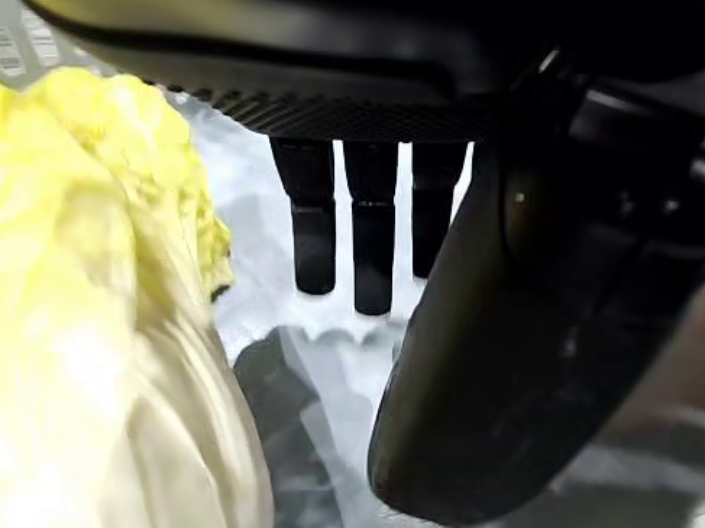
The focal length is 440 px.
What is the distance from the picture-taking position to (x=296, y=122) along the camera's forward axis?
79 mm

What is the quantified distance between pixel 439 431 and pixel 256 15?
0.066 metres

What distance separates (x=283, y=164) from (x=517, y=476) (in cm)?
11.1

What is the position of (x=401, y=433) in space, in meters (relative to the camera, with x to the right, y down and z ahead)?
(0.009, 0.031, 0.081)

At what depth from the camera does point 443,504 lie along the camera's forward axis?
0.085 metres

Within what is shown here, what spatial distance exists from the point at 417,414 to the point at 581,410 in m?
0.027

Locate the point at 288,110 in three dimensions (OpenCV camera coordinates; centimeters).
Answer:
(-1.0, -2.4, 7.1)

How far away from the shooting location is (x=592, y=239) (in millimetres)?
46

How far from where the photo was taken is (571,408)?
0.202 ft

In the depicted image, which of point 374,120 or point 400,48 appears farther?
point 374,120

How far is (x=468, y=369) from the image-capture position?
0.209 feet

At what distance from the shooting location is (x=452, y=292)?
2.42 inches

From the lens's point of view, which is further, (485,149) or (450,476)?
(450,476)

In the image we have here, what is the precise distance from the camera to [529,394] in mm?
62

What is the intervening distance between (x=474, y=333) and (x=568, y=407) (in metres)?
0.019

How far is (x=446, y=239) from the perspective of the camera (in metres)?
0.064

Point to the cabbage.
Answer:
[58,323]
